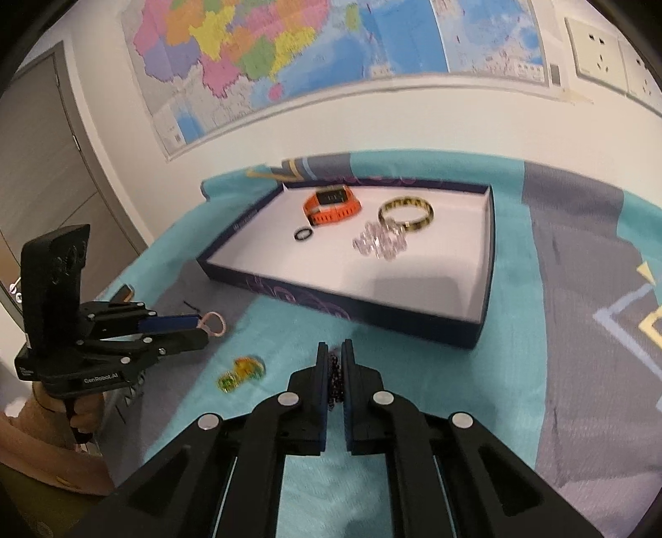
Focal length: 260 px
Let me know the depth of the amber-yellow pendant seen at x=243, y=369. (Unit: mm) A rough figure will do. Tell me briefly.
About 173 millimetres.
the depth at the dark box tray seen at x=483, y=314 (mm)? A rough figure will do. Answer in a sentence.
That's 129 millimetres.
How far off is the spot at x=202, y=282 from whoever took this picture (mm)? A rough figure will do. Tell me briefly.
Looks like 293 millimetres.
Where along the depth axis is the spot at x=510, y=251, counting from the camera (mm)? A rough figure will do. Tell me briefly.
Estimated at 194 millimetres.
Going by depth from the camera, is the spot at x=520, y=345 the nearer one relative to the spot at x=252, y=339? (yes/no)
yes
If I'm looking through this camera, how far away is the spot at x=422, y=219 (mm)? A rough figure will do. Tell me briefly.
244 millimetres, roughly.
